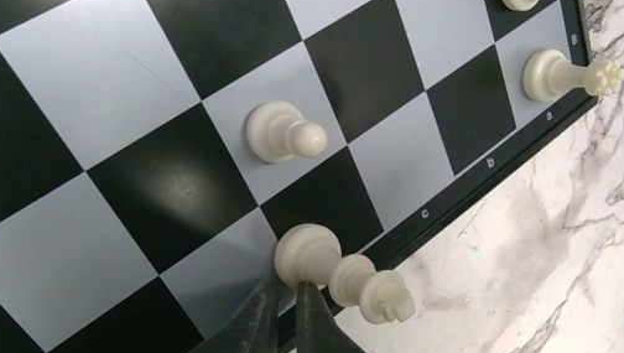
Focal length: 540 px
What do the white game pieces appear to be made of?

Plastic

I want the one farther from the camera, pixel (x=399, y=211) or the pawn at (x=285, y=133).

pixel (x=399, y=211)

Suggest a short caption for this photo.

Gripper at a chess piece

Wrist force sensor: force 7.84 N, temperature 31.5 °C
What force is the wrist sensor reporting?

The wrist sensor reports a force of 7.84 N.

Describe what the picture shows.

A dark gripper reaches for a tall white chess piece near the edge of a checkered board, with a few other white pieces nearby and a marbled surface beside the board.

